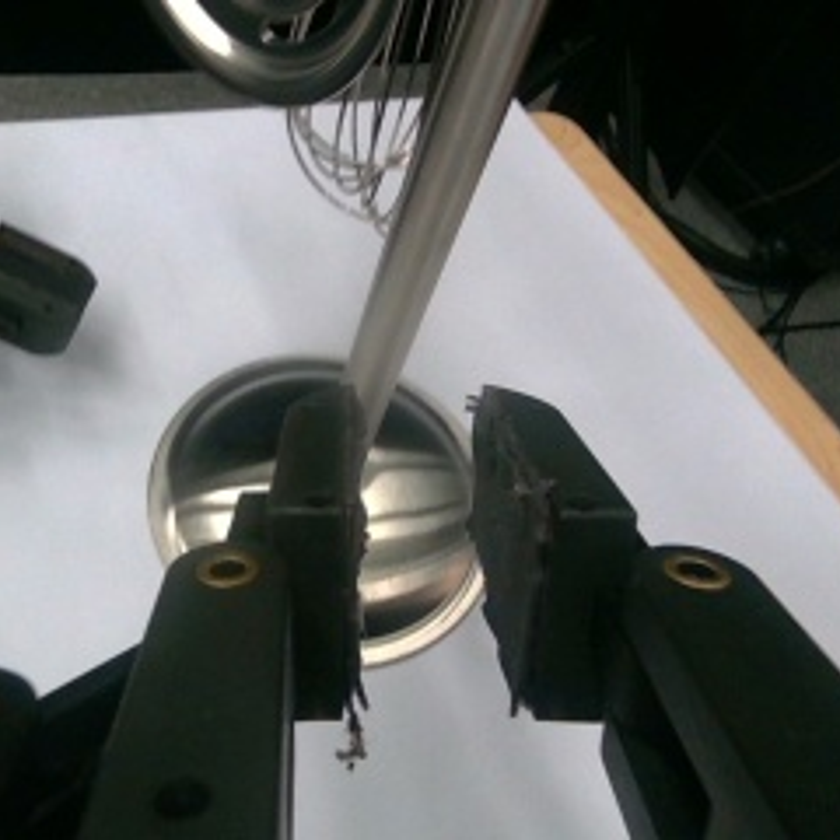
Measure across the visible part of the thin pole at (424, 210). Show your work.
Physical size ≈ 1.6 cm
Edge pixels: (401, 202), (460, 224)
Size in pixels = √((460 - 401)² + (224 - 202)²) = 63 px
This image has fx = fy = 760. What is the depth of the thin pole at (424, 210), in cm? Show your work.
Distance = focal length · physical size / size in pixels = 760 · 1.6 / 63 = 19.3 cm
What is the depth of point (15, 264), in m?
0.261
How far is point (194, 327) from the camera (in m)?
0.362
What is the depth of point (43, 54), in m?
1.178
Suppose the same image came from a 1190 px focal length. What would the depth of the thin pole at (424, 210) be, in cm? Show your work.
Distance = focal length · physical size / size in pixels = 1190 · 1.6 / 63 = 30.2 cm
